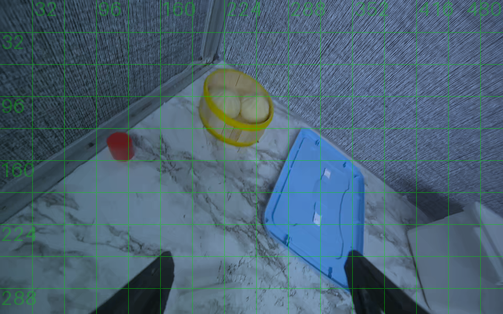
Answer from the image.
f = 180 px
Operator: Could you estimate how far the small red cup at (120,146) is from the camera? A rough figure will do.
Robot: 258 mm.
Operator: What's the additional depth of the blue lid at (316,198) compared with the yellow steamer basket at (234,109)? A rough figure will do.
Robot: 55 mm.
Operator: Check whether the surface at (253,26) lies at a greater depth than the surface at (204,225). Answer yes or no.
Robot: Yes.
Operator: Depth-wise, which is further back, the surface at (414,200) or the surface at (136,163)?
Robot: The surface at (414,200).
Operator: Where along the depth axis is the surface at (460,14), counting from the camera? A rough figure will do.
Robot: 351 mm.
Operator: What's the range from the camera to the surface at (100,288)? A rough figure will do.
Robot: 209 mm.
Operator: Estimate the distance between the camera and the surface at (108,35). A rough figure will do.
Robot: 270 mm.
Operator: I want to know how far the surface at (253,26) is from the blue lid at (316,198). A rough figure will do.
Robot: 467 mm.
